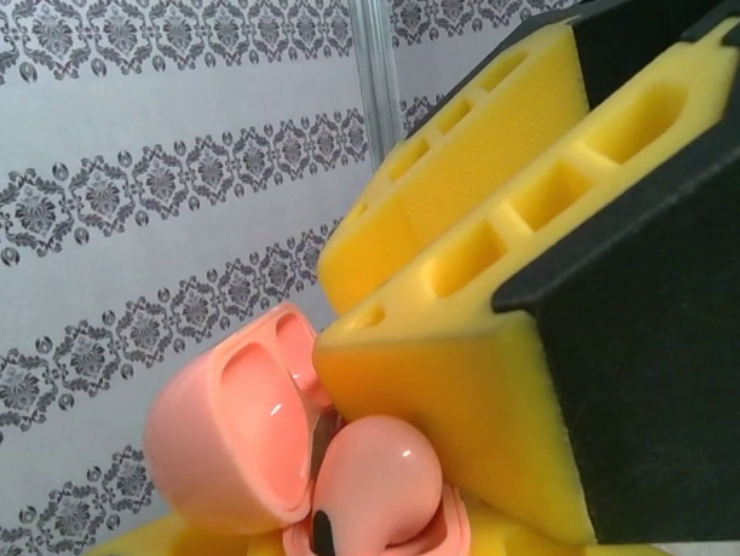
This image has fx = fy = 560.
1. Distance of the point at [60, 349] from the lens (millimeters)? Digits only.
484
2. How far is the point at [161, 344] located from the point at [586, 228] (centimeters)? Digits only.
56.1
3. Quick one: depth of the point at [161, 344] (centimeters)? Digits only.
55.9
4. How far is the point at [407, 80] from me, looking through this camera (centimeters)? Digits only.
74.8
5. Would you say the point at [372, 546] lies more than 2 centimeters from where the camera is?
yes
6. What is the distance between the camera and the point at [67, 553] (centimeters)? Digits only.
49.5
